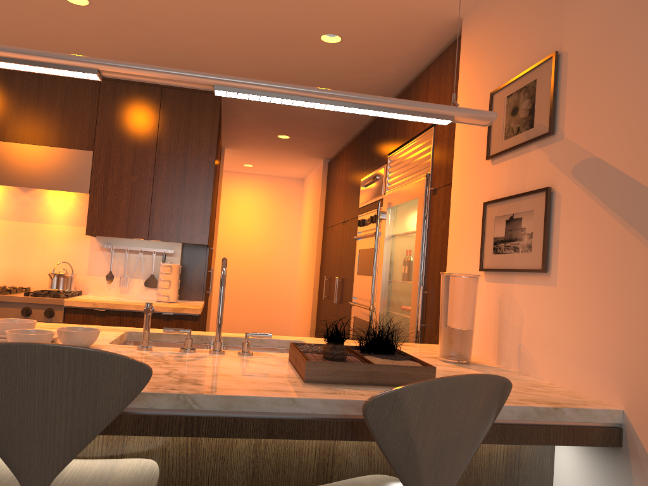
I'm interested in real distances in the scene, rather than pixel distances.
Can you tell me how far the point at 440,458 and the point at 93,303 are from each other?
319cm

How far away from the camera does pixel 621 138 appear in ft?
5.38

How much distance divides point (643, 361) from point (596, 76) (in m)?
0.89

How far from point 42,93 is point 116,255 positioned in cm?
131

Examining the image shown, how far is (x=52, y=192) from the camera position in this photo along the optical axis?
14.4ft

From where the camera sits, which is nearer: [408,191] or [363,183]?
[408,191]

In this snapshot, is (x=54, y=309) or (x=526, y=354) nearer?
(x=526, y=354)

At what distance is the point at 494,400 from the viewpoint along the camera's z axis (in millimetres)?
1185

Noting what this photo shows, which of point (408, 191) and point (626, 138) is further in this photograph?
point (408, 191)

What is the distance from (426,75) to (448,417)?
2.79m

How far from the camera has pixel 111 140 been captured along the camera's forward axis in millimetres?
4179

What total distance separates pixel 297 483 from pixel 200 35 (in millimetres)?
2684

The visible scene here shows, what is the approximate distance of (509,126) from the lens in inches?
89.5

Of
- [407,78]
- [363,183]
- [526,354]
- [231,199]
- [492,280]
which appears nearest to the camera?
[526,354]

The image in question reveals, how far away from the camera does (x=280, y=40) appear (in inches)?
132

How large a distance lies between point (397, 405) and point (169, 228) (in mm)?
3468

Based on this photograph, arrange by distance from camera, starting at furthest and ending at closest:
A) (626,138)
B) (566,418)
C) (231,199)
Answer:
(231,199), (626,138), (566,418)

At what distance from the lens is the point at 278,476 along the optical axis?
1.66m

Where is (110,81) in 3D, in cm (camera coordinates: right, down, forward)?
(-160, -120, 420)

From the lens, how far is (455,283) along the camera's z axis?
218 centimetres

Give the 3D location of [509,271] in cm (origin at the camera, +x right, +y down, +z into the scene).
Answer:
(72, 11, 217)

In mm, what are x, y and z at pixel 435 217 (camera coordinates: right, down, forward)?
(625, -143, 3138)

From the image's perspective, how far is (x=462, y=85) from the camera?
2829 mm
